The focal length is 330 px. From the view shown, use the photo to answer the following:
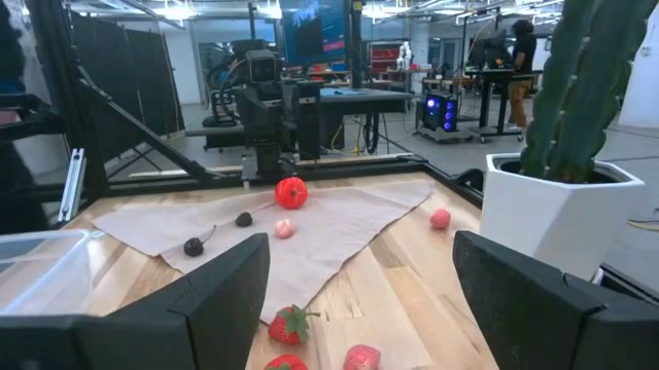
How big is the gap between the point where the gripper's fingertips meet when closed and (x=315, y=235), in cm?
40.8

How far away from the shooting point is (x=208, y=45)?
4.447 m

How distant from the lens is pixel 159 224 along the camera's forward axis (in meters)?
0.562

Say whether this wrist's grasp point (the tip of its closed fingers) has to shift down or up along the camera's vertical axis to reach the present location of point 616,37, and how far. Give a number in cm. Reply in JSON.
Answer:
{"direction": "up", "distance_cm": 14.4}

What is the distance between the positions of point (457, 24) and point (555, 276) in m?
5.206

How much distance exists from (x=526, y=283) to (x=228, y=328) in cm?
6.6

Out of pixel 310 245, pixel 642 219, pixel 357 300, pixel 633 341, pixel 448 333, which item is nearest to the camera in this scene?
pixel 633 341

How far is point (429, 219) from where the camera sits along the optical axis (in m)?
0.561

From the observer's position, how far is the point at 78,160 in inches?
25.75

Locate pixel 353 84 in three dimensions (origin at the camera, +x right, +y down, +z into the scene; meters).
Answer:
(0.113, -0.510, 1.666)

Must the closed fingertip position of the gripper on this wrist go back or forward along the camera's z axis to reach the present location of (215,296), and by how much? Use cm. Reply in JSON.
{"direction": "back", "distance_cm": 4.1}

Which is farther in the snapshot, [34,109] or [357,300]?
[34,109]

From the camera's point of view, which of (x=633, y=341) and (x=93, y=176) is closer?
(x=633, y=341)

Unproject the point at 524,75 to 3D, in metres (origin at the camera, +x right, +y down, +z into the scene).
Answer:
(2.392, -1.383, 4.109)

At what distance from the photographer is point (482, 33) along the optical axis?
13.846 ft

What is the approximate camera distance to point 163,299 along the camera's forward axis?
6.4cm

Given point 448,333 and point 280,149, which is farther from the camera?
point 280,149

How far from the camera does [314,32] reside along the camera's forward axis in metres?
1.136

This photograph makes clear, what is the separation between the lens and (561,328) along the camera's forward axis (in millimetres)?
64

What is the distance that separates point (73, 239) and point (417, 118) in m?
5.082

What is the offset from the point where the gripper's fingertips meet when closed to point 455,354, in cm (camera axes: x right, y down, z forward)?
(10.2, 13.2, 19.0)

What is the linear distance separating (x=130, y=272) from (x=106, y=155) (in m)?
0.425

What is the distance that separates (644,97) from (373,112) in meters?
5.004

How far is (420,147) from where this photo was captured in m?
4.303

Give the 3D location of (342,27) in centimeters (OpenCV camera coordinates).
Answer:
(3.4, -47.9, 99.8)

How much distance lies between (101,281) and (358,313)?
32.6cm

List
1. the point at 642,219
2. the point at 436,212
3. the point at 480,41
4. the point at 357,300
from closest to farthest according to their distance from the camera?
the point at 357,300 < the point at 436,212 < the point at 642,219 < the point at 480,41
